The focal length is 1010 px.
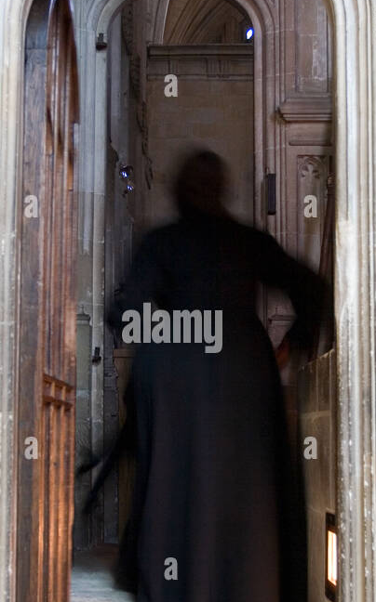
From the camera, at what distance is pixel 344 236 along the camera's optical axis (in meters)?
3.73

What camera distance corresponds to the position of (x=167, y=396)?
5231mm

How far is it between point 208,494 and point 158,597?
1.92ft

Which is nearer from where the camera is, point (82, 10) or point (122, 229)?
point (82, 10)

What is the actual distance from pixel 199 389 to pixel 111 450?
269cm

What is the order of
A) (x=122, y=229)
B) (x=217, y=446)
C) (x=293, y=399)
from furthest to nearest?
(x=122, y=229), (x=293, y=399), (x=217, y=446)

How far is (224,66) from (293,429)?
5.80 m

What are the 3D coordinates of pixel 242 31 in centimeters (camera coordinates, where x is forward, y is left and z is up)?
(1579, -83, 412)

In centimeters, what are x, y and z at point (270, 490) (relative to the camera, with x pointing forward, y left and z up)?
(511, -42, -97)

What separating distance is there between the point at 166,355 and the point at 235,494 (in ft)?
2.66

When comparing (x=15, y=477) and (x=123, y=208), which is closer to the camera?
(x=15, y=477)

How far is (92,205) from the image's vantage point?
767cm

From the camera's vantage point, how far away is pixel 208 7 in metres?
15.7

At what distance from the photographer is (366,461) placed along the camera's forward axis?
3617mm

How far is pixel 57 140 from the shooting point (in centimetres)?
484

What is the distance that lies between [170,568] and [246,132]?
22.1ft

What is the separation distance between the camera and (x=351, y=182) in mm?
3753

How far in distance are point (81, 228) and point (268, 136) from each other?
5.15 ft

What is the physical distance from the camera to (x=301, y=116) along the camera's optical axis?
7601mm

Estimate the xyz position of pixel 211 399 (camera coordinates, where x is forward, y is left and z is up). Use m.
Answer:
(5.21, -0.12, -0.51)

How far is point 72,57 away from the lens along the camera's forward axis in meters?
5.16

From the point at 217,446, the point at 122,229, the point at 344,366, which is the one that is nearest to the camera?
the point at 344,366

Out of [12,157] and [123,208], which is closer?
[12,157]
